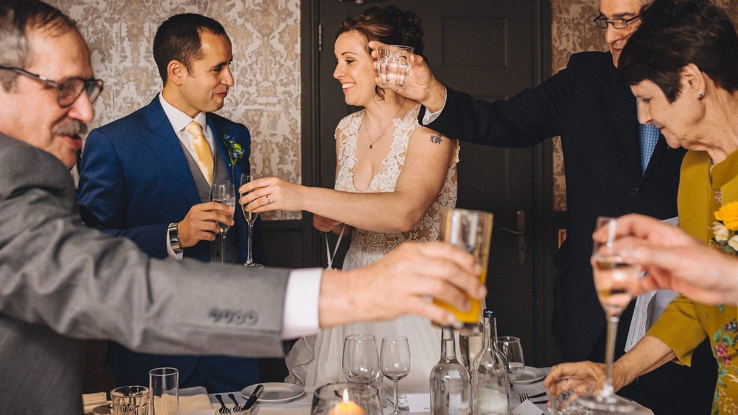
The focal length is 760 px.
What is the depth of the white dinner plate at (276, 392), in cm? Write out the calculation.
Edges: (241, 393), (305, 392)
Physical span ≈ 18.2 cm
Span in the image = sqrt((305 - 241)^2 + (393 - 392)^2) = 64 px
Distance from the camera = focal length * physical span / span in the image = 760 * 18.2 / 64 = 216.1 cm
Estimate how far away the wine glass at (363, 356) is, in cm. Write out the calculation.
Edges: (362, 334), (362, 383)
Physical span ≈ 11.7 cm
Span in the image = 383 - 334 = 49 px
Distance from the camera = focal length * physical span / span in the image = 760 * 11.7 / 49 = 181.5 cm
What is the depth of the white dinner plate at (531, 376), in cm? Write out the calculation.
Edges: (511, 381), (546, 373)
Physical span ≈ 11.1 cm
Span in the image = sqrt((546 - 511)^2 + (381 - 373)^2) = 36 px
Distance from the camera = focal length * physical span / span in the image = 760 * 11.1 / 36 = 234.3 cm
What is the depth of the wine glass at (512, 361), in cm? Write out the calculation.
Edges: (499, 336), (515, 380)
Physical span ≈ 12.3 cm
Span in the image = sqrt((515 - 499)^2 + (380 - 336)^2) = 47 px
Distance from the camera = focal length * physical span / span in the image = 760 * 12.3 / 47 = 198.9 cm
